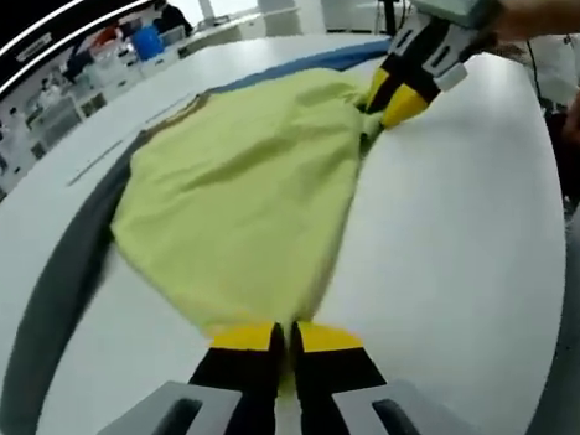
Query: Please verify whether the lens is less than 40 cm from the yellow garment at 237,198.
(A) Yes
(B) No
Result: A
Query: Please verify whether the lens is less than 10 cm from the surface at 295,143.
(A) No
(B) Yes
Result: A
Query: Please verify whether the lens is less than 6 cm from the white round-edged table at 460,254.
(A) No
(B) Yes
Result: A
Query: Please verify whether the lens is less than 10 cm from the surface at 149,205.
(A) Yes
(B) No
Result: B
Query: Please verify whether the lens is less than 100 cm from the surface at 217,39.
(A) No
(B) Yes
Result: A
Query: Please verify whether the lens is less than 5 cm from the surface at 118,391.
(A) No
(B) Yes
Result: A
